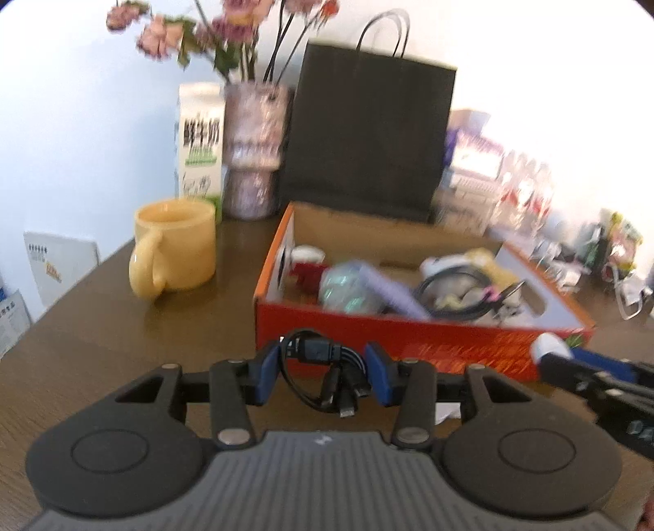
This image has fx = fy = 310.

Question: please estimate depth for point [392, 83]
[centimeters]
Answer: Maybe 41.4 centimeters.

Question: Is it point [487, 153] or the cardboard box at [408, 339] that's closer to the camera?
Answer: The cardboard box at [408, 339], by the look of it.

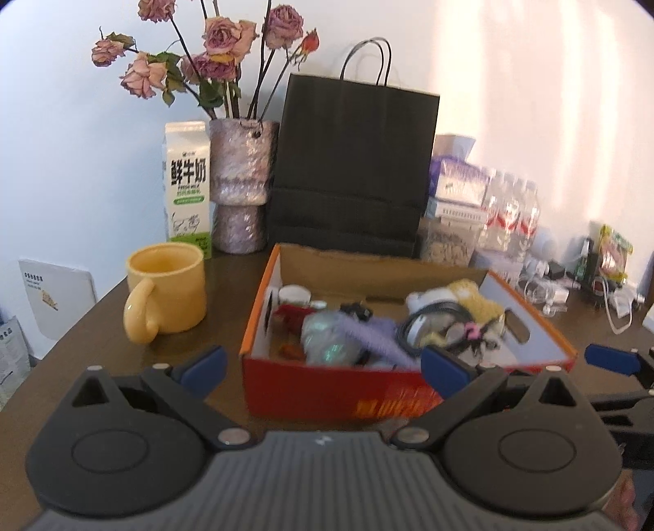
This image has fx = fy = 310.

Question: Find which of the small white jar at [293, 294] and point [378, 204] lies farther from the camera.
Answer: It would be point [378, 204].

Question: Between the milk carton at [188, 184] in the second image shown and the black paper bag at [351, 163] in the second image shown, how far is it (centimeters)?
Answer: 26.7 centimeters

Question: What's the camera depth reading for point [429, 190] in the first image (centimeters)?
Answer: Maybe 48.5 centimeters.

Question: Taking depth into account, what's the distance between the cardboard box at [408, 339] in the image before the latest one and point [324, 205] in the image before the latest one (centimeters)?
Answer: approx 35.3 centimeters

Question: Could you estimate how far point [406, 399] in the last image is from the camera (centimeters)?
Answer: Close to 22.5 centimeters.

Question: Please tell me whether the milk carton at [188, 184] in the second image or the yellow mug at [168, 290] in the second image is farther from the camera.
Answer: The milk carton lies farther out.

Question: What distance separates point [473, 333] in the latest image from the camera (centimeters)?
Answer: Somewhere near 28.0 centimeters.

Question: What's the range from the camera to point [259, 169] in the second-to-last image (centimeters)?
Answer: 49.3 centimeters from the camera.

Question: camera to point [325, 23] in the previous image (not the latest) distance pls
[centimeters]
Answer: Its depth is about 45.0 centimeters.

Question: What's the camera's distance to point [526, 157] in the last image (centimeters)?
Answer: Roughly 55.6 centimeters from the viewpoint.

